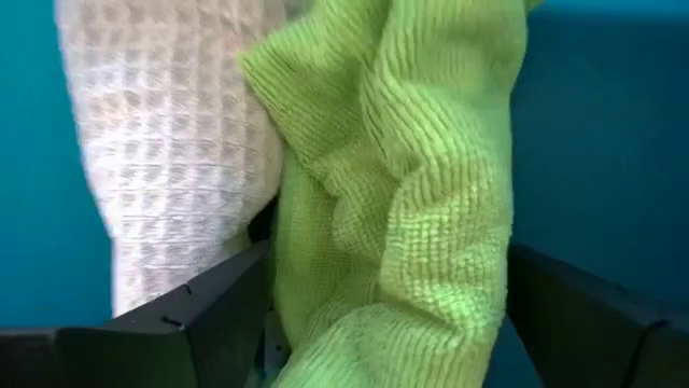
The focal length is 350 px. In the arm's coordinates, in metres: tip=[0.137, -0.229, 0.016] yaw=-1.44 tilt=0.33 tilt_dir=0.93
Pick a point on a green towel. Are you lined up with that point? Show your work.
Green towel: pixel (409, 194)
Where the gripper would land: (393, 233)
Error right in the image ~ 0.011 m
Error up in the image ~ 0.023 m
Image right, in the arm's axes = (cos(yaw), sin(yaw)) = (cos(-1.44), sin(-1.44)) = (0.130, -0.991)
Image up, in the arm's axes = (-sin(yaw), cos(yaw)) = (0.991, 0.130)
Move = error right * image right + error up * image up = 0.011 * (0.130, -0.991) + 0.023 * (0.991, 0.130) = (0.024, -0.008) m
New position = tip + move = (0.137, -0.229) + (0.024, -0.008) = (0.161, -0.237) m
Distance to move = sqrt(0.024**2 + (-0.008)**2) = 0.025 m
Lined up (within 0.02 m)? 0.025 >= 0.02, so no
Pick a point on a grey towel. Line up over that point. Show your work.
Grey towel: pixel (172, 140)
Where the gripper would land: (393, 233)
Error right in the image ~ -0.065 m
Error up in the image ~ 0.037 m
Image right, in the arm's axes = (cos(yaw), sin(yaw)) = (cos(-1.44), sin(-1.44)) = (0.130, -0.991)
Image up, in the arm's axes = (-sin(yaw), cos(yaw)) = (0.991, 0.130)
Move = error right * image right + error up * image up = -0.065 * (0.130, -0.991) + 0.037 * (0.991, 0.130) = (0.028, 0.069) m
New position = tip + move = (0.137, -0.229) + (0.028, 0.069) = (0.165, -0.160) m
Distance to move = sqrt(0.028**2 + 0.069**2) = 0.074 m
Lined up before the move (within 0.02 m)? 0.074 >= 0.02, so no
